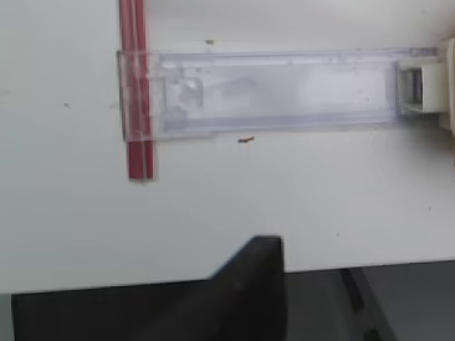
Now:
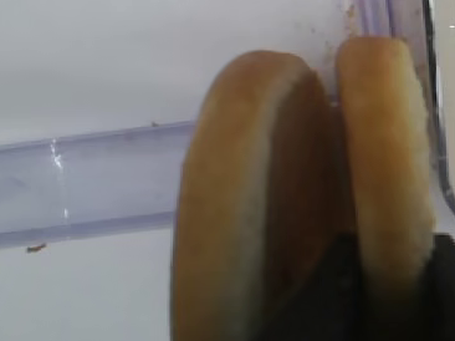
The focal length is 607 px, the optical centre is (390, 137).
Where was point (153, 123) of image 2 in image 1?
[358, 49]
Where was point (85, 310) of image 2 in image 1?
[268, 198]
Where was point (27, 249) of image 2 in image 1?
[239, 140]
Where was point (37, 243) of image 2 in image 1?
[251, 134]
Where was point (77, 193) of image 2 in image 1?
[292, 96]
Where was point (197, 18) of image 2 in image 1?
out of view
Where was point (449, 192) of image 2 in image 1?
out of view
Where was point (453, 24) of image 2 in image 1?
out of view
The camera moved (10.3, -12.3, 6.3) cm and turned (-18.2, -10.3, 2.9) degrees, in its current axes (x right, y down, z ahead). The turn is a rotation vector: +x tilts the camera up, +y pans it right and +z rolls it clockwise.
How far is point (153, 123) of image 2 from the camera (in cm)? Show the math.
Match in image 1: (358, 49)
Lens distortion: small
Corrected for the turn = (358, 49) rotated by (18.2, 10.3, -2.9) degrees = (461, -168)
Disparity in x = 461 − 153 = 308 px
Pixels from centre = 461 − 390 = 71 px
Depth = (focal length × move right − pixels from centre × move ahead) / disparity = (607 × 10.3 − 71 × 6.3) / 308 = (6252.1 − 447.3) / 308 = 5804.8 / 308 = 18.8 cm
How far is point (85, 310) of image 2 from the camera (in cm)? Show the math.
Match in image 1: (268, 198)
Lens distortion: small
Corrected for the turn = (268, 198) rotated by (18.2, 10.3, -2.9) degrees = (377, 6)
Disparity in y = 6 − 310 = -304 px
Pixels from centre = 6 − 137 = -131 px
Depth = (focal length × move down − pixels from centre × move ahead) / disparity = (607 × (-12.3) − (-131) × 6.3) / (-304) = (-7466.1 − (-825.3)) / (-304) = -6640.8 / (-304) = 21.8 cm
